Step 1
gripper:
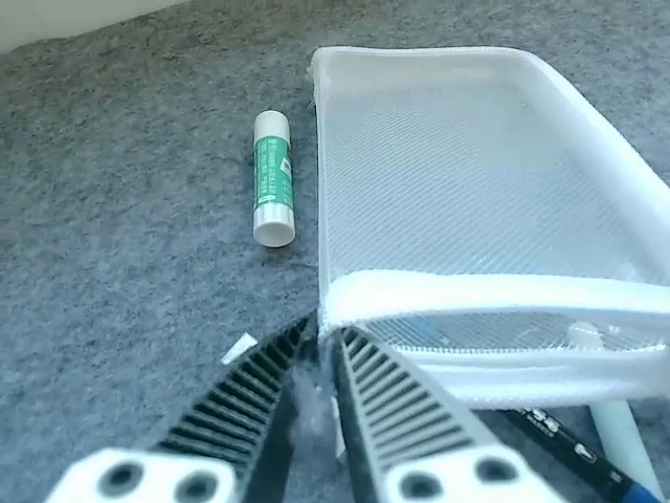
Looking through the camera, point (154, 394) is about 0.198 metres away.
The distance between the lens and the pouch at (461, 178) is 0.244 metres.
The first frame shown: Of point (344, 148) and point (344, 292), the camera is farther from point (344, 148).
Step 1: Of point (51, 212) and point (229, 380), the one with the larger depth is point (51, 212).
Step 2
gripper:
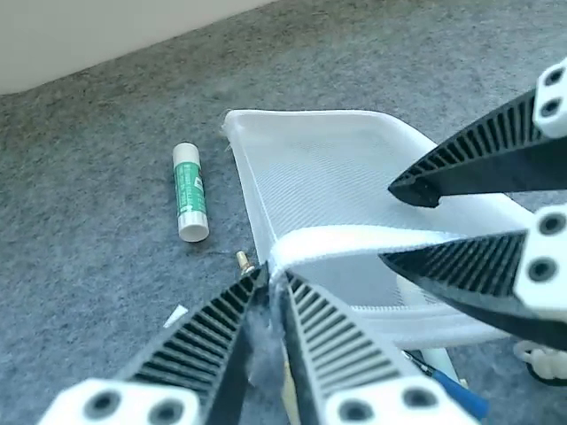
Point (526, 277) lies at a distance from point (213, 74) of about 0.352 metres.
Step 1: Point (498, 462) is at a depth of 0.075 metres.
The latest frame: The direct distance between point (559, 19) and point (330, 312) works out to 0.425 metres.
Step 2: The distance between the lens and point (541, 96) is 0.119 metres.
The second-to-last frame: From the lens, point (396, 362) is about 0.105 metres away.
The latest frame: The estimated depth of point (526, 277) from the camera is 0.095 metres.
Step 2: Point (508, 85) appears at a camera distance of 0.328 metres.
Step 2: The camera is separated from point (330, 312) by 0.104 metres.
